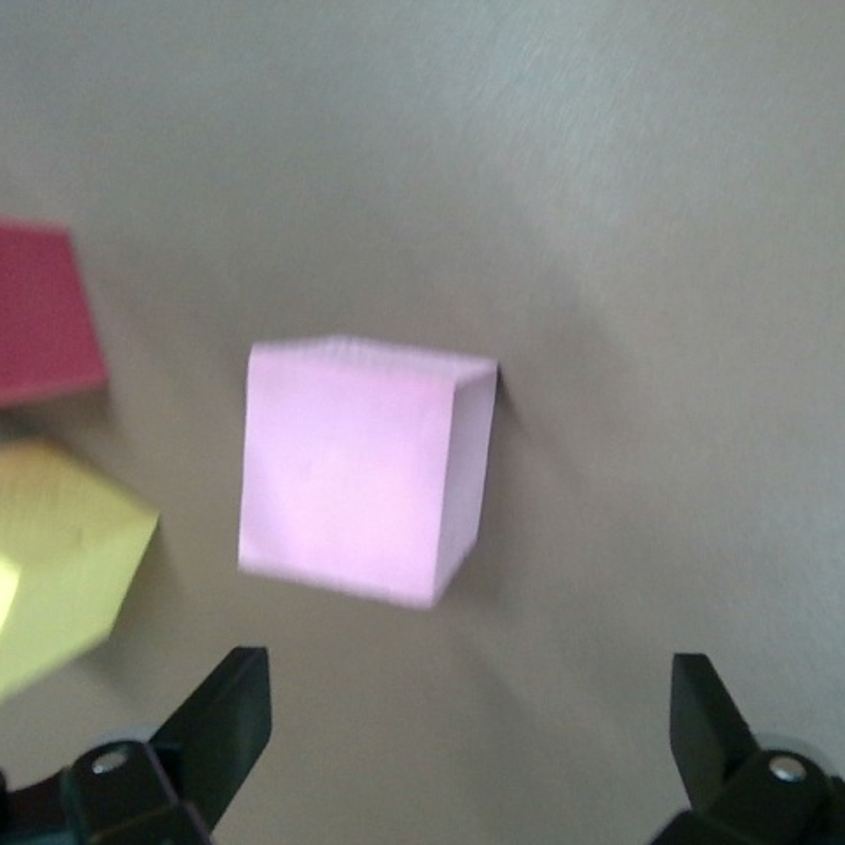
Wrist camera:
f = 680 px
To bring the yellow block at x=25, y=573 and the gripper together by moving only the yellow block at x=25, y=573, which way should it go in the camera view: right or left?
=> Right.
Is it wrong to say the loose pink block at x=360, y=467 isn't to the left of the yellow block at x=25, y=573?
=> No.
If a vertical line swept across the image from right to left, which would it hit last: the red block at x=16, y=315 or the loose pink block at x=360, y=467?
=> The red block.
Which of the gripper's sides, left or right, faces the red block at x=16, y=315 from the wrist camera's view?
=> Left.
